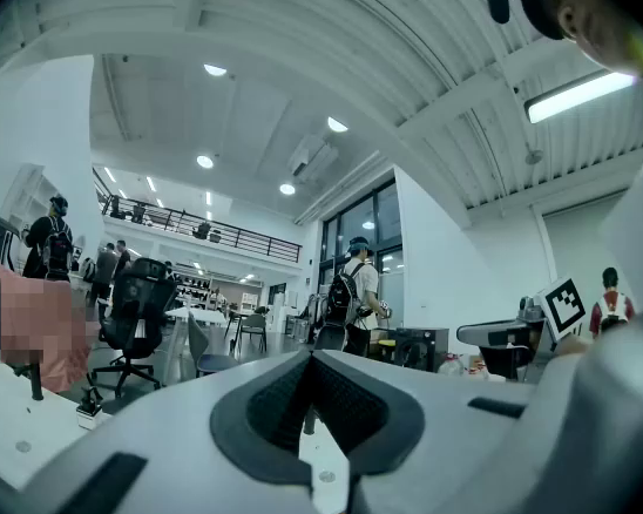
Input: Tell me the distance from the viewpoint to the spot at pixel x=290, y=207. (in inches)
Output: about 281.5in
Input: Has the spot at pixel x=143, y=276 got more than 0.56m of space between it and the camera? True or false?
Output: true
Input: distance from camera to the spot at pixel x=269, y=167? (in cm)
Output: about 562.6cm
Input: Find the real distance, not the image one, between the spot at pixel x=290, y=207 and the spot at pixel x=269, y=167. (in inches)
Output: about 75.3in
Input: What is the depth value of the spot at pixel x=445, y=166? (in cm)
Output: about 171.1cm
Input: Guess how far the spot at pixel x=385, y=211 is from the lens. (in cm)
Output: about 447.2cm
